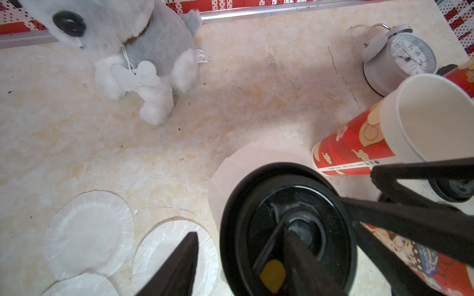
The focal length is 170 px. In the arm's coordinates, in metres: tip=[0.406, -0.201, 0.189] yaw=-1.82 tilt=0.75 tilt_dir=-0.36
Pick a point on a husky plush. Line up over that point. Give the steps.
Husky plush: at (126, 33)
Spot straight below the gripper: (239, 240)
Gap right in the picture ~ -0.109 m
Gap up in the picture ~ 0.169 m
Picture right, in the arm's axes = (cos(yaw), sin(yaw)) = (cos(-1.82), sin(-1.82)) = (-0.247, -0.969)
Picture up, in the arm's axes = (-sin(yaw), cos(yaw)) = (0.969, -0.247)
Move = gap right * picture right + gap up * picture up = -0.109 * (-0.247, -0.969) + 0.169 * (0.969, -0.247) = (0.191, 0.064) m
Goal = tip + move = (0.406, -0.201) + (0.191, 0.064) = (0.597, -0.137) m
Distance to move = sqrt(0.191**2 + 0.064**2) = 0.201 m
Lined up before moving (within 0.02 m)? 0.201 >= 0.02, so no
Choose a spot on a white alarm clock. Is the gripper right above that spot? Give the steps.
White alarm clock: at (397, 56)
Spot straight below the gripper: (239, 240)
Gap right in the picture ~ 0.318 m
Gap up in the picture ~ 0.263 m
Picture right, in the arm's axes = (cos(yaw), sin(yaw)) = (cos(-1.82), sin(-1.82)) = (-0.247, -0.969)
Picture up, in the arm's axes = (-sin(yaw), cos(yaw)) = (0.969, -0.247)
Move = gap right * picture right + gap up * picture up = 0.318 * (-0.247, -0.969) + 0.263 * (0.969, -0.247) = (0.176, -0.373) m
Goal = tip + move = (0.406, -0.201) + (0.176, -0.373) = (0.582, -0.574) m
Distance to move = sqrt(0.176**2 + (-0.373)**2) = 0.412 m
Lined up (within 0.02 m)? 0.412 >= 0.02, so no
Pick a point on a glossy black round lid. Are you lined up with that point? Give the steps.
Glossy black round lid: at (284, 197)
Spot straight below the gripper: (239, 240)
Gap right in the picture ~ 0.026 m
Gap up in the picture ~ 0.021 m
Picture right, in the arm's axes = (cos(yaw), sin(yaw)) = (cos(-1.82), sin(-1.82)) = (-0.247, -0.969)
Picture up, in the arm's axes = (-sin(yaw), cos(yaw)) = (0.969, -0.247)
Move = gap right * picture right + gap up * picture up = 0.026 * (-0.247, -0.969) + 0.021 * (0.969, -0.247) = (0.014, -0.030) m
Goal = tip + move = (0.406, -0.201) + (0.014, -0.030) = (0.420, -0.231) m
Distance to move = sqrt(0.014**2 + (-0.030)**2) = 0.033 m
Lined up (within 0.02 m)? 0.033 >= 0.02, so no
